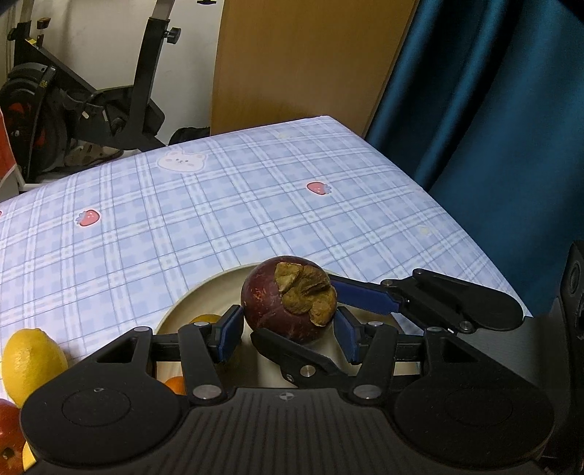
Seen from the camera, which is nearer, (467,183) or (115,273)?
(115,273)

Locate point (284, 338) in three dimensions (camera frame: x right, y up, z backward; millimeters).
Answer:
(-2, -42, -123)

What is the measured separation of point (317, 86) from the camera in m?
0.43

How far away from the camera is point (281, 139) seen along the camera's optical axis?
0.38 metres

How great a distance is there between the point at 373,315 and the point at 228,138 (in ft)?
0.99

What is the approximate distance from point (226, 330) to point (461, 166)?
43.4cm

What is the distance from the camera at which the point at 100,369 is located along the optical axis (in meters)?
0.06

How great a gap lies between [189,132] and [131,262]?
3.241 feet

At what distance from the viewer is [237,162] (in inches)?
12.80

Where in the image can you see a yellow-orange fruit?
[205,318]

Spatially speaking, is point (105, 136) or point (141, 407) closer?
point (141, 407)

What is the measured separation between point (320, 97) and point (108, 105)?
694 millimetres

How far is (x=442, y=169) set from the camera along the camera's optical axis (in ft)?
1.43

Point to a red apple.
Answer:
(10, 430)

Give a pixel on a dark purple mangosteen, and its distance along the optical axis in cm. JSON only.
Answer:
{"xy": [270, 302], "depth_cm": 13.4}

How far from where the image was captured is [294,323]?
0.13 meters

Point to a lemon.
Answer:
[33, 360]

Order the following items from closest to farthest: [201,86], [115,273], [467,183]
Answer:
1. [115,273]
2. [467,183]
3. [201,86]

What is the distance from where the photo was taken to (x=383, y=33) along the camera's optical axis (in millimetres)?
344

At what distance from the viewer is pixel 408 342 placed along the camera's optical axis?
92 millimetres

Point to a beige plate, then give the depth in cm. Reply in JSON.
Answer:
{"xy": [204, 296], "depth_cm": 18.4}

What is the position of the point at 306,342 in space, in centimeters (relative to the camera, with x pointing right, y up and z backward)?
(1.0, -4.9, -13.7)

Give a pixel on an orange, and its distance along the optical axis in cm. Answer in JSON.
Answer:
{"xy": [175, 383], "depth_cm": 13.2}
